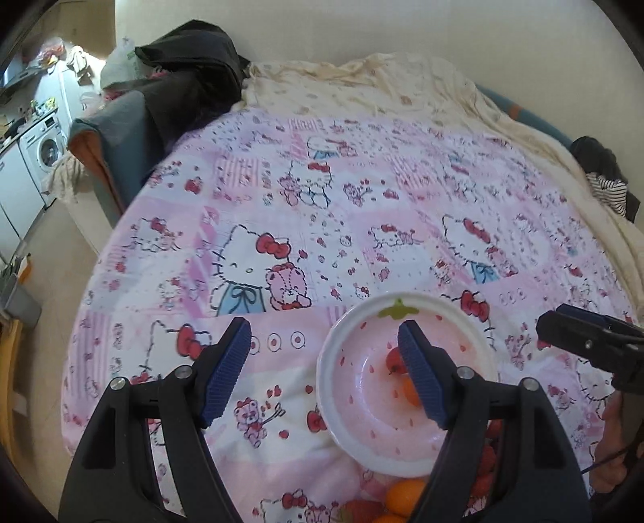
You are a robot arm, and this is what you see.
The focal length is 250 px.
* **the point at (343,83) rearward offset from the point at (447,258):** 69 cm.
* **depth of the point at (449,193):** 42 cm.
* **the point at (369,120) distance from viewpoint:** 68 cm.
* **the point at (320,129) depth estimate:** 61 cm.
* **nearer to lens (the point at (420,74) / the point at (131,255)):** The point at (131,255).
